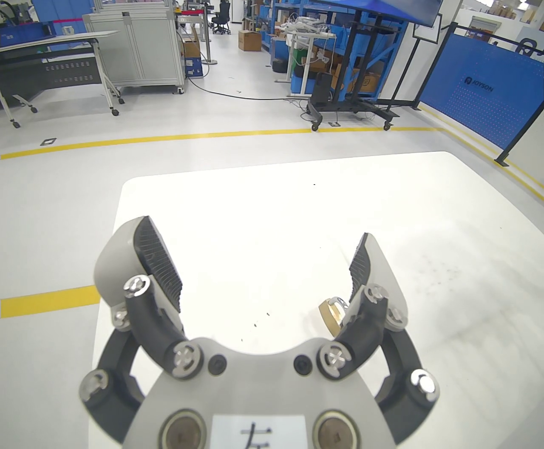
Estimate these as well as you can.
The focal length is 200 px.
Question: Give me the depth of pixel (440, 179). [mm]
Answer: 555

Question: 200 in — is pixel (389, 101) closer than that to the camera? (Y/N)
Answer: Y

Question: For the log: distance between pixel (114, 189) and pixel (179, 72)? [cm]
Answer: 223.5

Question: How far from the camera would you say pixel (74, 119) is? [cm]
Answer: 210.2

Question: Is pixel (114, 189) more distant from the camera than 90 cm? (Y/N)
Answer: Y

